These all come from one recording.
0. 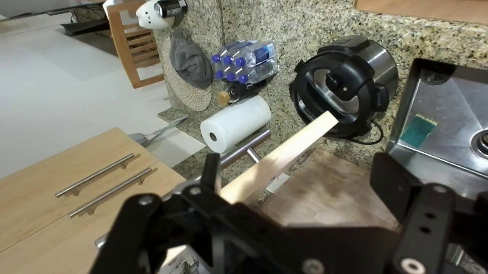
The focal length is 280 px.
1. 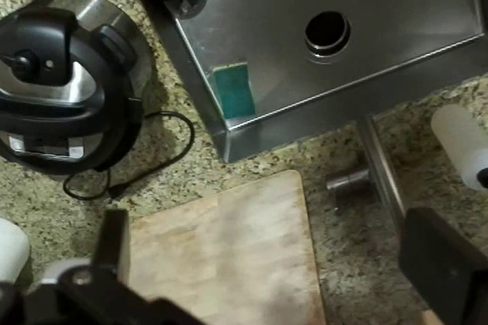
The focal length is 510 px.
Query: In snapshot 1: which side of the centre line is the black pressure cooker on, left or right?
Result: left
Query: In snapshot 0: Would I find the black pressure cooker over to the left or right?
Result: right
